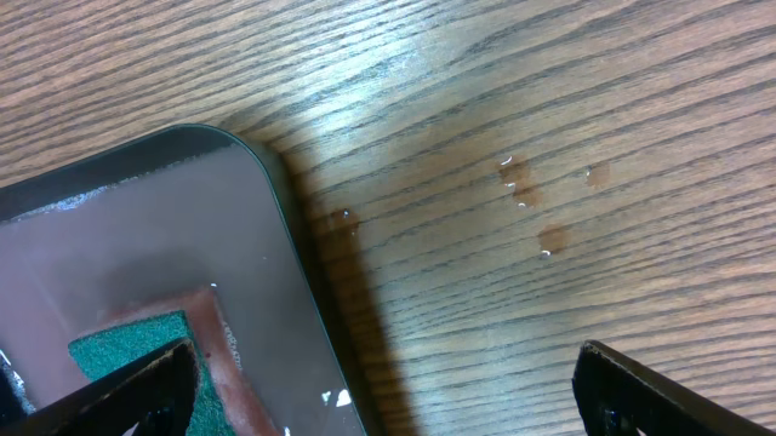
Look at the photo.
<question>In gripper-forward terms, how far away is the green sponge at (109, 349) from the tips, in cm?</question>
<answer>5.4cm</answer>
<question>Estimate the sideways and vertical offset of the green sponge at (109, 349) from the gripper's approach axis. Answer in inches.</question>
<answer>left by 4.6in, down by 1.9in</answer>
